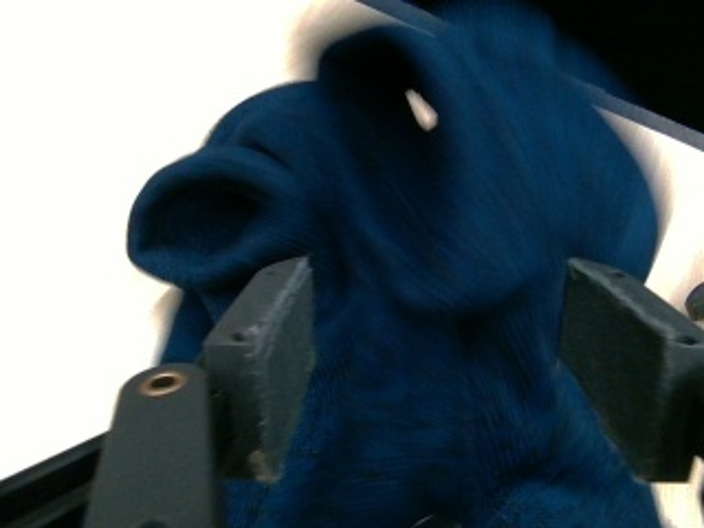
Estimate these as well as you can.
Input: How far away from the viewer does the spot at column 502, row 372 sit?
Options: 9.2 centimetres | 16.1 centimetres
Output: 16.1 centimetres
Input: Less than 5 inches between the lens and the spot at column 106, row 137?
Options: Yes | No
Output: No
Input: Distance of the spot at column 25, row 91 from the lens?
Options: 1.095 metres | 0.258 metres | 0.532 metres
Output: 0.258 metres
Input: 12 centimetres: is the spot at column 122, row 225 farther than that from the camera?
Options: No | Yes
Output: Yes
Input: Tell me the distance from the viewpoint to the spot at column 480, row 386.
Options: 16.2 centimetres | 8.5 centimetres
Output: 16.2 centimetres
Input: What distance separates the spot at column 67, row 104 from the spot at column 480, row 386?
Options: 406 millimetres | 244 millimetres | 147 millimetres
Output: 244 millimetres
